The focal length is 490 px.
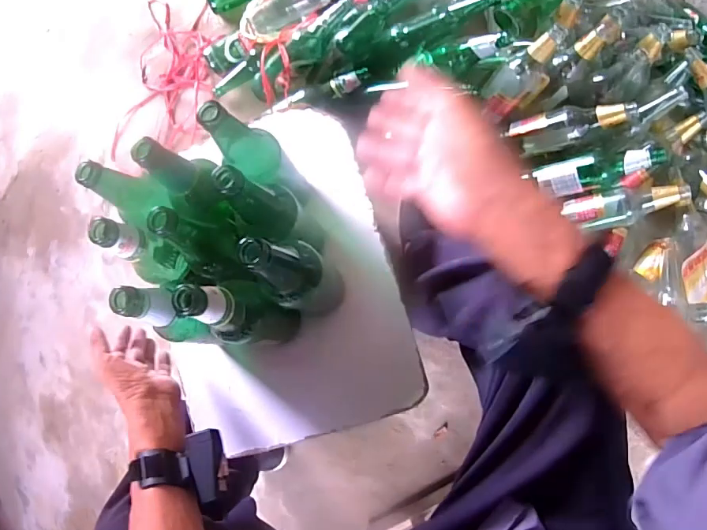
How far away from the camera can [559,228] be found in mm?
280

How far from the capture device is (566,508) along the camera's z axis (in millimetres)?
363

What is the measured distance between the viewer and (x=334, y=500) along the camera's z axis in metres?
0.80

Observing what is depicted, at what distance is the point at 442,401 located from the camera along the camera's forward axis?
795 millimetres

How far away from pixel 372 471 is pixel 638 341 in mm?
630

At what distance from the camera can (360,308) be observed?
606mm

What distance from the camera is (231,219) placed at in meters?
0.50

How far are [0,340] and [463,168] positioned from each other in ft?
3.85

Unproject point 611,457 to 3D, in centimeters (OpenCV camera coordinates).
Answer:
(22.0, 16.0, 34.8)

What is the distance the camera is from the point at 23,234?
1.00 m

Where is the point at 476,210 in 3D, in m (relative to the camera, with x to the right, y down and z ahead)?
(0.077, -0.035, 0.300)

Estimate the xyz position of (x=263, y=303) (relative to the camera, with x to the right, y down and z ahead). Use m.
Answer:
(-0.092, 0.039, 0.494)

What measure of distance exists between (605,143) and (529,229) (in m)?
0.62

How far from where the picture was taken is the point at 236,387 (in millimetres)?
618

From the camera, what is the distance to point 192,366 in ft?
2.08
